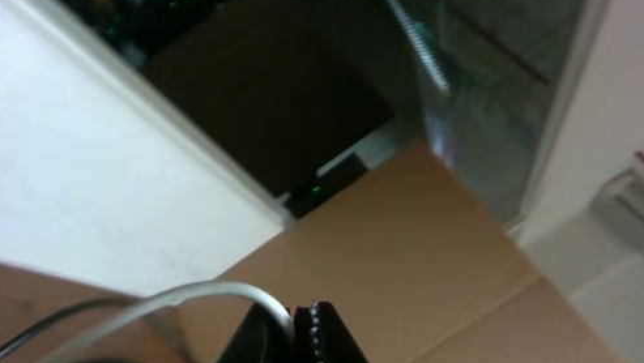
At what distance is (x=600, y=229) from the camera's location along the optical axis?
3.026 m

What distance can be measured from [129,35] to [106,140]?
1.975m

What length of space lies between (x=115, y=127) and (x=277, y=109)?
63.0cm

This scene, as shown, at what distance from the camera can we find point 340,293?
972 millimetres

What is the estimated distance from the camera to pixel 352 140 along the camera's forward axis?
1075 mm

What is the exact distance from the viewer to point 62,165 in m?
0.580

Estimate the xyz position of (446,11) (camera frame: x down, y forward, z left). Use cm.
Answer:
(-120.6, 303.8, -87.1)

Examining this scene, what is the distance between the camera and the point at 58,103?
50.8cm

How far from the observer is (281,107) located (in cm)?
117.2

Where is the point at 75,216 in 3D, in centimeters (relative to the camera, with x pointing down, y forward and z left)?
(5.7, 66.9, 40.6)

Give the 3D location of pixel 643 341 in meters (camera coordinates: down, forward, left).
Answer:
(0.982, 2.742, -1.967)

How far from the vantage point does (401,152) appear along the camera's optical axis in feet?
3.458

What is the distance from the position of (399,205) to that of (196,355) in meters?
0.609

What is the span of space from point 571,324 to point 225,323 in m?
0.736

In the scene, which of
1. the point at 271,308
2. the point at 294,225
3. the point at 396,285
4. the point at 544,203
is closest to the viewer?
the point at 271,308

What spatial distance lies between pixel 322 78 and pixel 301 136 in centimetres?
18.9

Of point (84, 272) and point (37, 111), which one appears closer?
point (37, 111)

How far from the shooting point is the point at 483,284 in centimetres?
88.9

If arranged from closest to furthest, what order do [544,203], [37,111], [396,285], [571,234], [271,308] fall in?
[271,308] → [37,111] → [396,285] → [544,203] → [571,234]

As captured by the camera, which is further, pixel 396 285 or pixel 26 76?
pixel 396 285

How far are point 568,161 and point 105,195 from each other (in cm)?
189.8

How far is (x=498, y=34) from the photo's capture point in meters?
2.838

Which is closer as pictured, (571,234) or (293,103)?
(293,103)
